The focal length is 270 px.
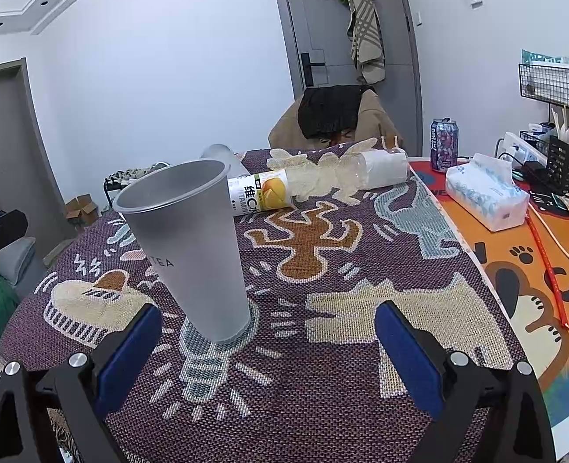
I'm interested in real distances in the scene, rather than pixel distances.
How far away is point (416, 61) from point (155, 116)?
1960mm

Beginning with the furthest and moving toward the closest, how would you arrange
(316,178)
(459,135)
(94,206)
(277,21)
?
(94,206) → (277,21) → (459,135) → (316,178)

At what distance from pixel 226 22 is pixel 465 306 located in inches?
77.91

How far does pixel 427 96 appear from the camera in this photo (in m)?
1.437

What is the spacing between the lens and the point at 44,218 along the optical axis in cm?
191.3

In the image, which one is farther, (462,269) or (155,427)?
(462,269)

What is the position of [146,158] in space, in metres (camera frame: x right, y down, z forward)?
(-1.133, -0.600, 1.962)

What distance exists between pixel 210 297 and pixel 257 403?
0.092 m

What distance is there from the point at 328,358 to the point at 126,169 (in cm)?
239.6

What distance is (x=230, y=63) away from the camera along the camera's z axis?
1556mm

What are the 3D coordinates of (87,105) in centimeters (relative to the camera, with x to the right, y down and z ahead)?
(-172.0, -111.4, 170.7)

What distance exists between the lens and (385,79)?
4.968 ft

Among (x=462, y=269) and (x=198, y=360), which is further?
(x=462, y=269)

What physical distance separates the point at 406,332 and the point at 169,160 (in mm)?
2195

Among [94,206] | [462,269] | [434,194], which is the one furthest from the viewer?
[94,206]

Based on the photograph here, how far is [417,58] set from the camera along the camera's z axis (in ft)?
4.563

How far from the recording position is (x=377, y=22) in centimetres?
124.2

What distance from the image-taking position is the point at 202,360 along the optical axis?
0.703 ft

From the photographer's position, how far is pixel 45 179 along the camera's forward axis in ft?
6.154

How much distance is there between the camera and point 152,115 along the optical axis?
1769 millimetres

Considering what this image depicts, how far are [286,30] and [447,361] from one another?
6.237 ft

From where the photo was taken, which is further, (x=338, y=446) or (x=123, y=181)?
(x=123, y=181)

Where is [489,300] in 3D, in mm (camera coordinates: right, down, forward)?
(203, 69, 202)
